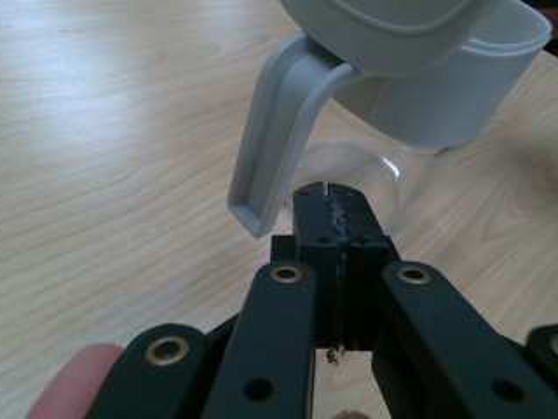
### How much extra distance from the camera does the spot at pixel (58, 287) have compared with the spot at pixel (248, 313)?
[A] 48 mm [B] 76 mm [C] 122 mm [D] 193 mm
[B] 76 mm

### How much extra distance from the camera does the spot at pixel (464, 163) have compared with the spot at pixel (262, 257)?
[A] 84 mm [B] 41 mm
[A] 84 mm

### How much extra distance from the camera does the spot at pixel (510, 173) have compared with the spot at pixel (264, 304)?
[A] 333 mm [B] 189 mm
[B] 189 mm

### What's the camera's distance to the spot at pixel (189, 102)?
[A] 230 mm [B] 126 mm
[A] 230 mm

